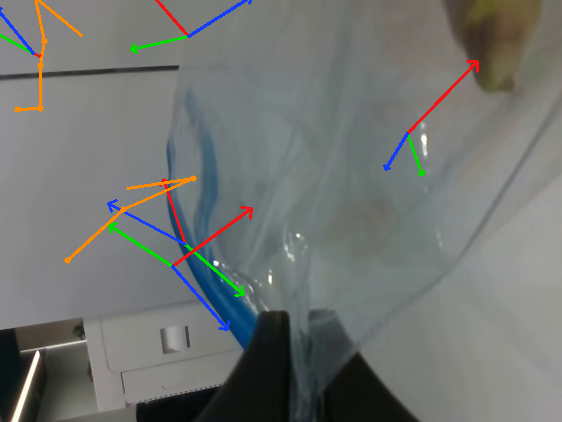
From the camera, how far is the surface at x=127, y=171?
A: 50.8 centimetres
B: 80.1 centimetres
A

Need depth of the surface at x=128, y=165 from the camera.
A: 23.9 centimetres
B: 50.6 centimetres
B

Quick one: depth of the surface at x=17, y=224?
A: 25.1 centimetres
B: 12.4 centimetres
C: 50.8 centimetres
C

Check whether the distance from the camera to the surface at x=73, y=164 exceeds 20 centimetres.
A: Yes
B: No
A

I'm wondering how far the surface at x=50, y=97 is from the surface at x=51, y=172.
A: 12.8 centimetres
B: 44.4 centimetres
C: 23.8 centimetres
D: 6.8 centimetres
D

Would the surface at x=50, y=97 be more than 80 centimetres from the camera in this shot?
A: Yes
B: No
B

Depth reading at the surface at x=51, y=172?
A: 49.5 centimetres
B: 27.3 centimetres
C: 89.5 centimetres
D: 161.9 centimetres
A

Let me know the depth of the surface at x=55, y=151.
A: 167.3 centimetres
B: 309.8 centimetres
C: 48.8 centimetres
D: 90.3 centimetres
C

